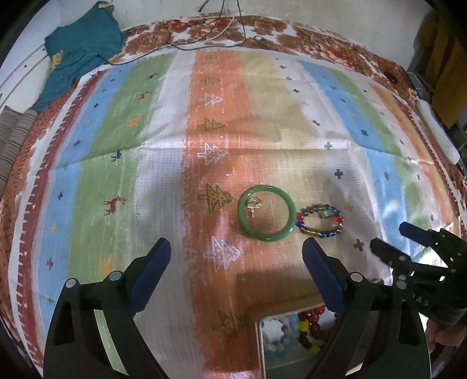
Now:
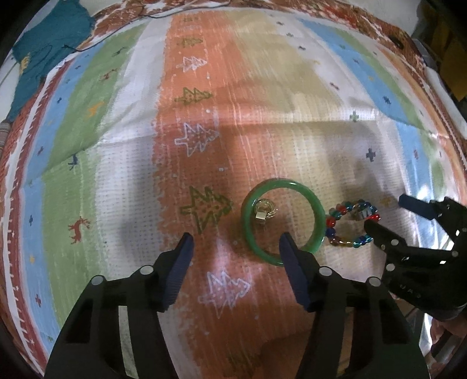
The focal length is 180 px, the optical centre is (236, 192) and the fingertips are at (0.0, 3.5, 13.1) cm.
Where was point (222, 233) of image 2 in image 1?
[224, 214]
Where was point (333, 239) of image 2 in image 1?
[302, 228]
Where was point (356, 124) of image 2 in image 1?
[329, 151]
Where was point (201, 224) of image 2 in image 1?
[211, 207]
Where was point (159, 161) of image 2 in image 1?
[185, 165]
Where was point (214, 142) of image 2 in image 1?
[224, 158]
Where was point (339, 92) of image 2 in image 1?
[319, 127]
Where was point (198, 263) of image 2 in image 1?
[206, 231]
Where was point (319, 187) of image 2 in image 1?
[293, 193]
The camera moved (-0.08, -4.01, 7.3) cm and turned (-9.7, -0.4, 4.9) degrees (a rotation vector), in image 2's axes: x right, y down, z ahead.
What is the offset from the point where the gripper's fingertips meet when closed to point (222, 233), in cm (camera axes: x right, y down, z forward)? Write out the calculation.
Same point in image 1: (224, 214)
Lens distortion: small
With the camera's turn undone = (224, 214) rotated by (9.7, 0.4, -4.9) degrees = (226, 184)
Disparity in y = 184 - 233 = -49 px
Pixels from centre = 184 - 192 = -8 px
Depth = (focal length × move down - pixels from centre × move ahead) / disparity = (180 × (-4.01) - (-8) × 7.3) / (-49) = (-721.8 - (-58.4)) / (-49) = -663.4 / (-49) = 13.5 cm
Right of the camera = (x - centre x) × depth / focal length = (222 - 236) × 13.5 / 180 = -1.1 cm
Down from the camera = (y - centre y) × depth / focal length = (233 - 192) × 13.5 / 180 = 3.1 cm
From the fingertips = (right, down, depth) - fingertips = (-1.1, 3.1, 13.5) - (0.0, 3.5, 13.1) = (-1.1, -0.4, 0.4) cm
Is that point where the fingertips would close? maybe
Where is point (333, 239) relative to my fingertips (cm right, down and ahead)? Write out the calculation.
Same point in image 1: (302, 228)
Lens distortion: too large to triangulate
Depth ≈ 14.1 cm
Right of the camera ≈ 8.7 cm
Down from the camera ≈ 4.3 cm
From the fingertips = (right, down, depth) - fingertips = (8.7, 4.3, 14.1) - (0.0, 3.5, 13.1) = (8.7, 0.8, 1.0) cm
Is that point where the fingertips would close? no
